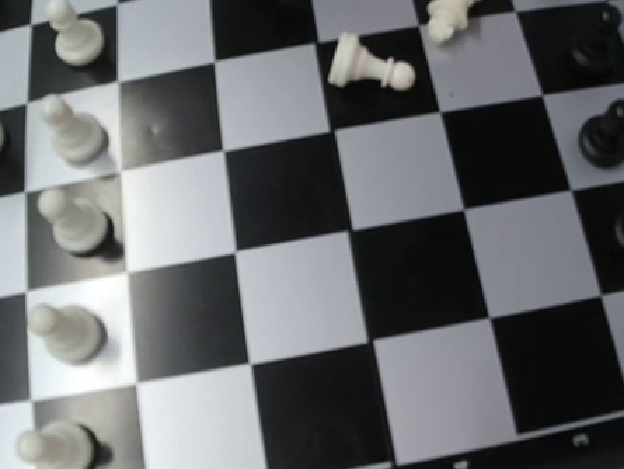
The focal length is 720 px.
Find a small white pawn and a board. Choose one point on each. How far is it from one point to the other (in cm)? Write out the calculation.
Small white pawn: at (355, 62), depth ≈ 20.2 cm
Board: at (373, 313), depth ≈ 19.0 cm
Difference across the image ≈ 7.1 cm
Depth difference = 20.2 - 19.0 = 1.2 cm
Straight-line distance = sqrt(difference across the image^2 + depth difference^2) = sqrt(7.1^2 + 1.2^2) = 7.2 cm
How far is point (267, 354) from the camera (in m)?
0.19
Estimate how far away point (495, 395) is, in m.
0.18
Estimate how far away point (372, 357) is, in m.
0.19
